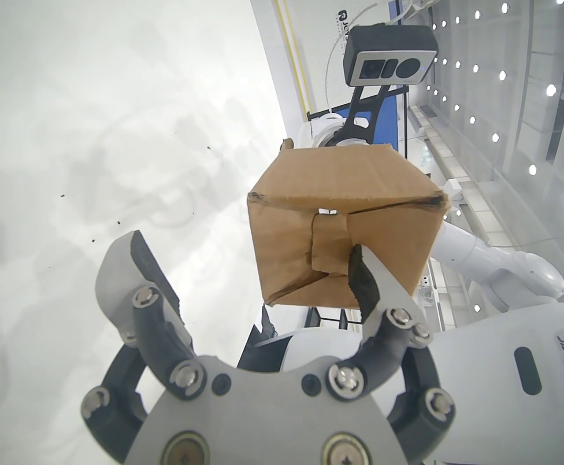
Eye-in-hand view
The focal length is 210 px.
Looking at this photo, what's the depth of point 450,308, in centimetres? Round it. 436 cm
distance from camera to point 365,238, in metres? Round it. 0.12 m
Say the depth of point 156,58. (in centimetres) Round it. 25 cm
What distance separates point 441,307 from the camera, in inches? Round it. 175 in
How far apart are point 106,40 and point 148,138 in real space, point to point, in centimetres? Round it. 10 cm
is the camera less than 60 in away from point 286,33 no
